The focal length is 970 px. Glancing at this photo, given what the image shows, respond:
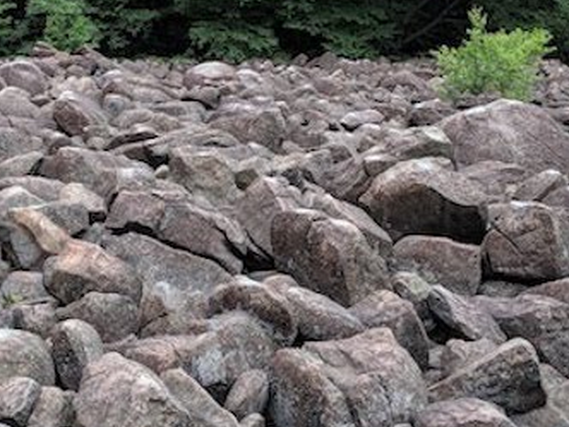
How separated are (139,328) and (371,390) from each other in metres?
1.01

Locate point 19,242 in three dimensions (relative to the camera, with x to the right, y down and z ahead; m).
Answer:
(-1.24, 0.14, 4.49)

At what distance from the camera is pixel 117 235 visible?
15.8ft

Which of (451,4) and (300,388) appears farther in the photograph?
(451,4)

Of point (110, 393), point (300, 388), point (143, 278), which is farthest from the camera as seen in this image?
point (143, 278)

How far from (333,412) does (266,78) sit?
8.04 meters

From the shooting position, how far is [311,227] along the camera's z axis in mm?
4742

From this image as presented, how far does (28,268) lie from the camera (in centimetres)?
442

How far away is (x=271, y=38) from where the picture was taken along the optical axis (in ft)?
67.3

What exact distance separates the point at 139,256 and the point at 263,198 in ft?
2.70

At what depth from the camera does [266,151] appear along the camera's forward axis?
23.0 ft

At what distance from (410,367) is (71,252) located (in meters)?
1.56

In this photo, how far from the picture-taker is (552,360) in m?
4.48

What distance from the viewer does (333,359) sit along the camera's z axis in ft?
12.6

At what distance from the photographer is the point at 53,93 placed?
334 inches

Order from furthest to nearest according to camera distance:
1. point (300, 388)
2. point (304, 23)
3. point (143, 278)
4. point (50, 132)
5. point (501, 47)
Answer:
point (304, 23), point (501, 47), point (50, 132), point (143, 278), point (300, 388)

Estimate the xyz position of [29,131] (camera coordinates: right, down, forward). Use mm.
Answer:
(-1748, -560, 6511)

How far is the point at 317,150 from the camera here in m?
7.09

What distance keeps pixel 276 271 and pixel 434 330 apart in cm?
81

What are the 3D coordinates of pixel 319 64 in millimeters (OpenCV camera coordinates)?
(615, -2625, 17028)

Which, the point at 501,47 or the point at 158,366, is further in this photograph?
the point at 501,47

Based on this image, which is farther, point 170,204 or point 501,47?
point 501,47

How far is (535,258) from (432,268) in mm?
508
